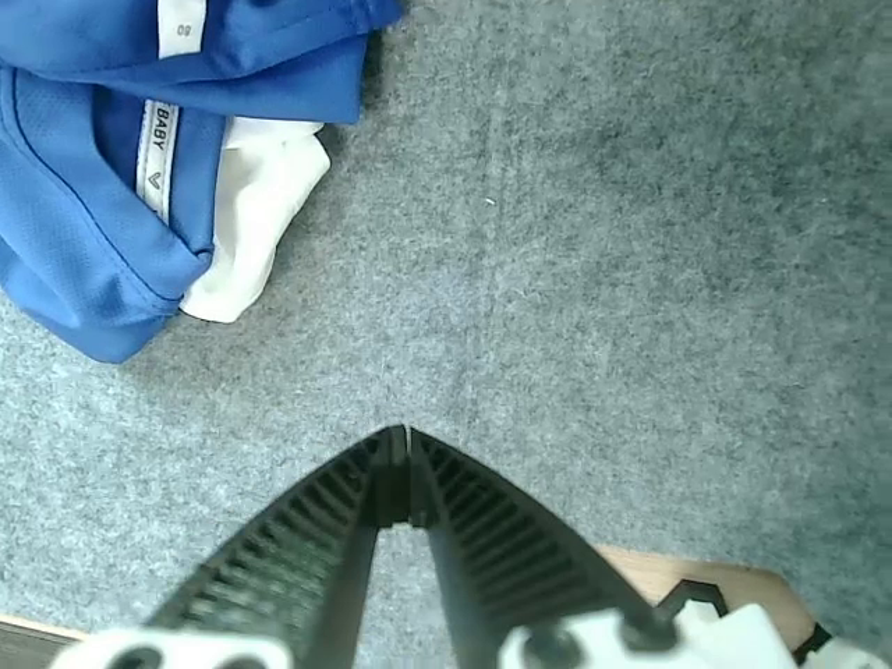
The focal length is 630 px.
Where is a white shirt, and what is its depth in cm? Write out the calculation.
Pixel: (258, 208)
Endpoints: (231, 322), (286, 122)
Apparent span = √((286 - 231)² + (322 - 122)²) = 207 px
True span ≈ 7.6 cm
Depth = focal length × true span / apparent span = 630 × 7.6 / 207 = 23.1 cm
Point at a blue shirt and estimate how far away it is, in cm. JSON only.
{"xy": [113, 169], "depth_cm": 20.0}
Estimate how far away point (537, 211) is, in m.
0.23
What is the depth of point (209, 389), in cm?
26.5
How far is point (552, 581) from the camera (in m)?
0.09
